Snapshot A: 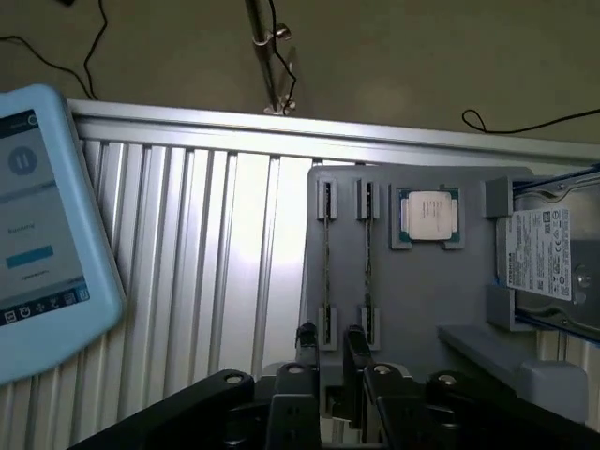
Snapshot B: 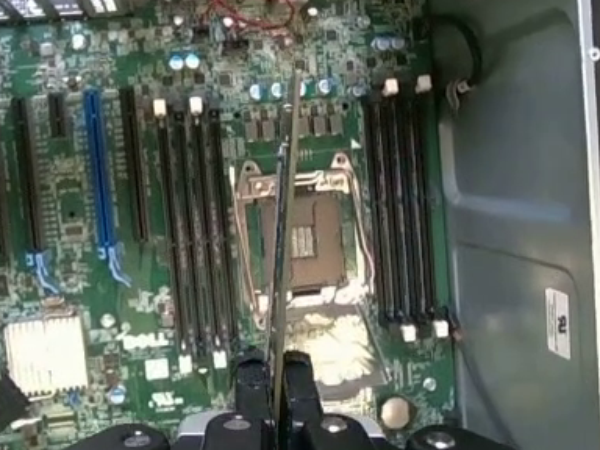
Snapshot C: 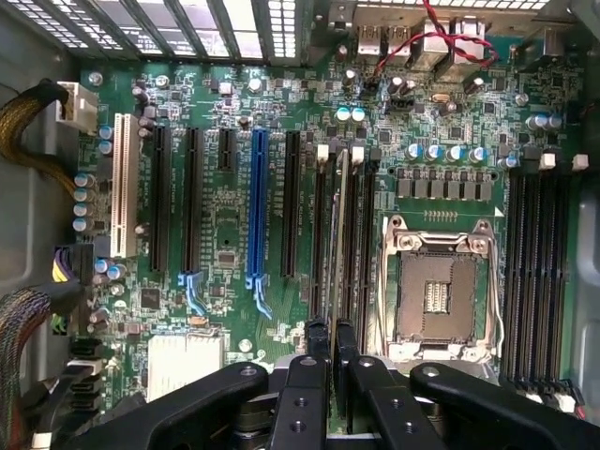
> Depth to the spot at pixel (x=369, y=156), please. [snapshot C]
22.0 centimeters
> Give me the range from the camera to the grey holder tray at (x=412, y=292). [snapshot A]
32.5 centimeters
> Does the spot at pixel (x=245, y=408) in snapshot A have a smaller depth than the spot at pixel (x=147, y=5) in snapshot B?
yes
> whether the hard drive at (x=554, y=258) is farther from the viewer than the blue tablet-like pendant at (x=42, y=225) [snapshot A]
no
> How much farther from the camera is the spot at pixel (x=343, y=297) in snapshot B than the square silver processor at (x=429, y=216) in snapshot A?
7.1 centimeters
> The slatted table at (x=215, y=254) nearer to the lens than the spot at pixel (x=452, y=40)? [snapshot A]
yes
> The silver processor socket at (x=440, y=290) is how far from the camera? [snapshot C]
23.6 centimeters
